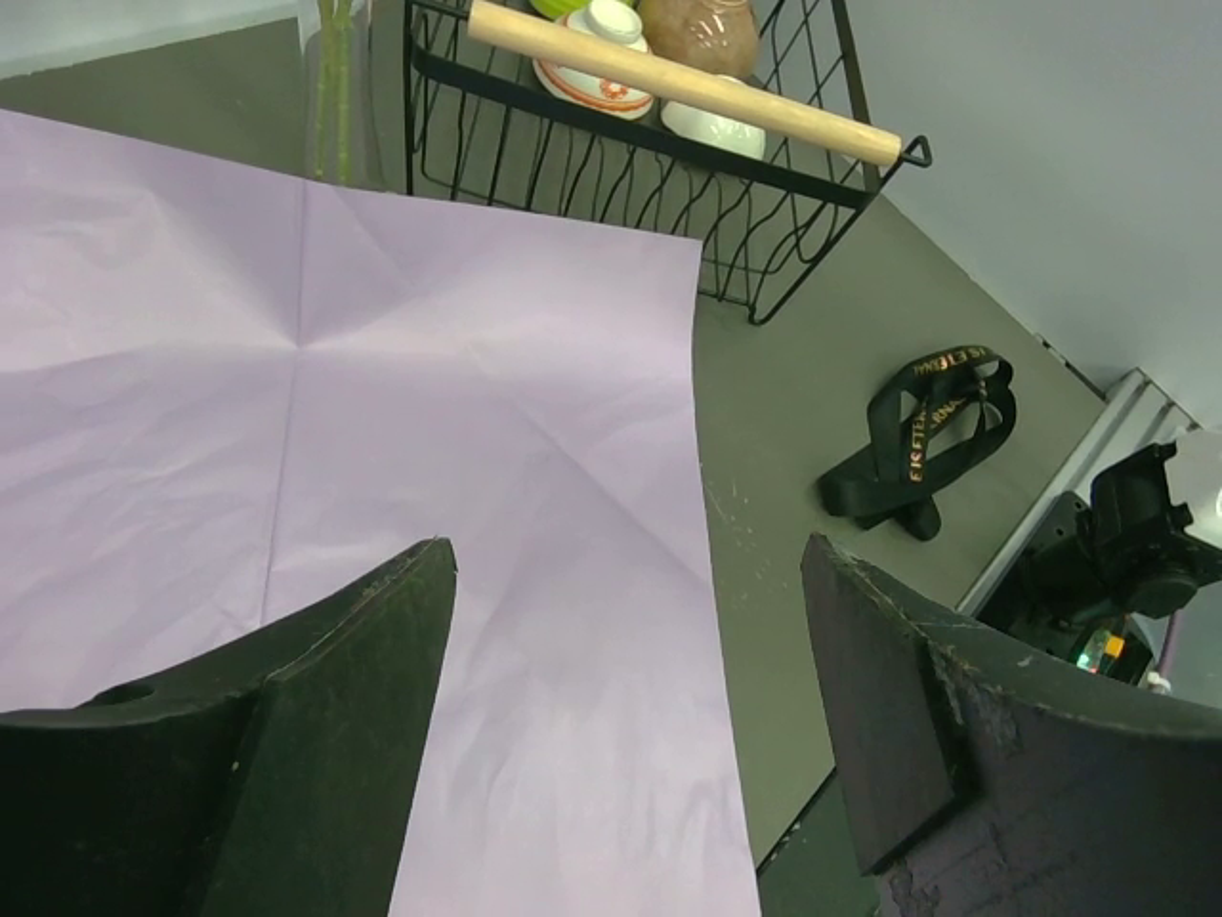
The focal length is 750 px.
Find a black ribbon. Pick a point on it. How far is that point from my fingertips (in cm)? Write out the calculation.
Where the fingertips would meet: pixel (625, 556), depth ≈ 14.9 cm
Black ribbon: pixel (892, 478), depth ≈ 57.3 cm
Forward = object depth - fingertip depth = 57.3 - 14.9 = 42.4 cm
Right of the fingertips ≈ 20.8 cm
Down from the fingertips ≈ -0.5 cm
Straight-line distance = √(forward² + right² + down²) = √(42.4² + 20.8² + (-0.5)²) = 47.2 cm
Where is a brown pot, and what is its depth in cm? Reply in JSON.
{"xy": [711, 37], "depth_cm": 69.5}
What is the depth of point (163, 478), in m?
0.413
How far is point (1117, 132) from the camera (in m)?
0.631
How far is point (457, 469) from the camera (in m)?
0.470
